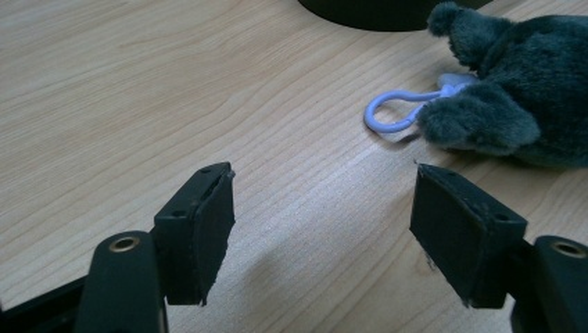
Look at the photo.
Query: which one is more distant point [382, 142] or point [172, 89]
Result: point [172, 89]
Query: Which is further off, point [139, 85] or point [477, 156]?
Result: point [139, 85]
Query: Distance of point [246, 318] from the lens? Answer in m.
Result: 0.109
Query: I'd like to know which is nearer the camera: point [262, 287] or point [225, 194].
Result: point [225, 194]
